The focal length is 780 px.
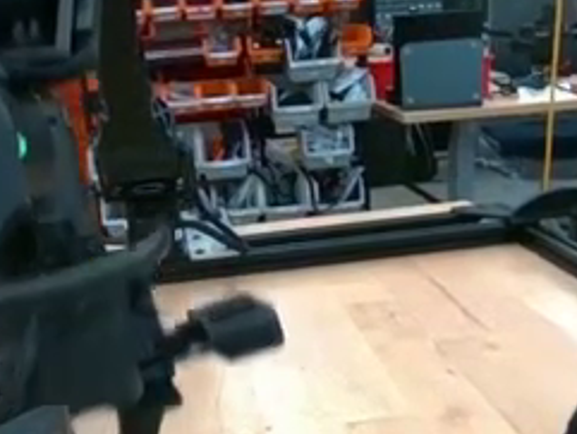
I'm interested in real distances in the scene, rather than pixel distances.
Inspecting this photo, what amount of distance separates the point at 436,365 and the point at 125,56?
36.0 cm

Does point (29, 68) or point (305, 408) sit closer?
point (29, 68)

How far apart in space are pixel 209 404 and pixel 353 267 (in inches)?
11.29

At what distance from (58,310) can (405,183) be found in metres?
3.326

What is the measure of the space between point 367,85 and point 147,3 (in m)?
0.681

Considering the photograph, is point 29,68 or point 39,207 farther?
point 29,68

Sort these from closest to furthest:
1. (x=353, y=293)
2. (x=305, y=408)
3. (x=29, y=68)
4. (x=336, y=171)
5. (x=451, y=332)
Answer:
1. (x=29, y=68)
2. (x=305, y=408)
3. (x=451, y=332)
4. (x=353, y=293)
5. (x=336, y=171)

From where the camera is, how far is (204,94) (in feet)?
7.690

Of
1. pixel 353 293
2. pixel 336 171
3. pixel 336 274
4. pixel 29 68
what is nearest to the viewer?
pixel 29 68

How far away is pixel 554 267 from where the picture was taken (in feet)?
2.353

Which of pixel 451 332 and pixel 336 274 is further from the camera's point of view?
pixel 336 274

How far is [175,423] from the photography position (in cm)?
47.9

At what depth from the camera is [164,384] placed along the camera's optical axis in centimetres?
33.2

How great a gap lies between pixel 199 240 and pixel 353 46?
5.486 ft

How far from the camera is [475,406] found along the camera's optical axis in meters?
0.479

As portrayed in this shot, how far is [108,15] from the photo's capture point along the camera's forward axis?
2.100ft

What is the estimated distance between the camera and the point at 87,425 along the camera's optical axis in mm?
479

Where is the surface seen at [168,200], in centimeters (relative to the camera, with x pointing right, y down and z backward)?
(-11.4, -1.5, -72.7)

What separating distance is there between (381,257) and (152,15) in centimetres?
169.2

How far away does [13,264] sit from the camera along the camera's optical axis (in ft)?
0.866

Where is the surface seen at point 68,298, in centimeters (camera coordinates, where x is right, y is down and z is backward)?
(-7.8, 2.9, -26.6)

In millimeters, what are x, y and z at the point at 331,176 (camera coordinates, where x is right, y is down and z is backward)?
(128, -120, -2439)

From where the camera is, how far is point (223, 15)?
89.52 inches
